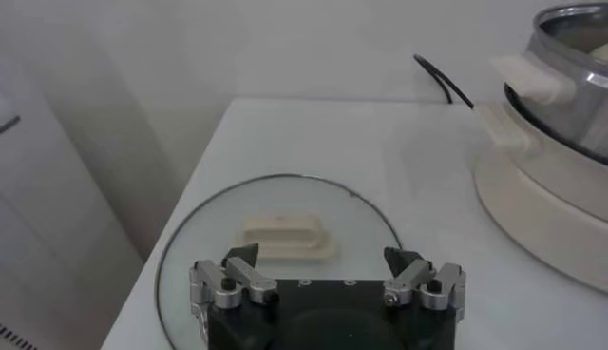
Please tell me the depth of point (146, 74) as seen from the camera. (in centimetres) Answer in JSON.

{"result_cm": 63}

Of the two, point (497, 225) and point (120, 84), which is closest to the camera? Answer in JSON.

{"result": "point (497, 225)"}

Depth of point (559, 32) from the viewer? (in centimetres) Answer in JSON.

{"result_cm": 37}

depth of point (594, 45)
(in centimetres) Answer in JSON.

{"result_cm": 38}

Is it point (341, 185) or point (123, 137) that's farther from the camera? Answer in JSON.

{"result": "point (123, 137)"}

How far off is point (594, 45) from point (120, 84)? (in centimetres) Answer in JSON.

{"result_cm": 79}

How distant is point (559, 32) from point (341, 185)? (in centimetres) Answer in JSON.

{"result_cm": 32}

